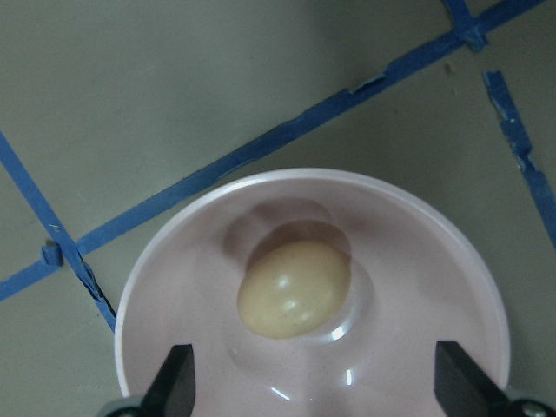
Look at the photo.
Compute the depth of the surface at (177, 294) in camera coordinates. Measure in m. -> 0.181m
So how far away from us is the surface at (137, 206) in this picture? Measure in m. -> 0.215m
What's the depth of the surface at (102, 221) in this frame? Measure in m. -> 0.217m
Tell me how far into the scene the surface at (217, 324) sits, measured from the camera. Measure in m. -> 0.203m
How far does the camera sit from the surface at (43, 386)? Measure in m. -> 0.237m
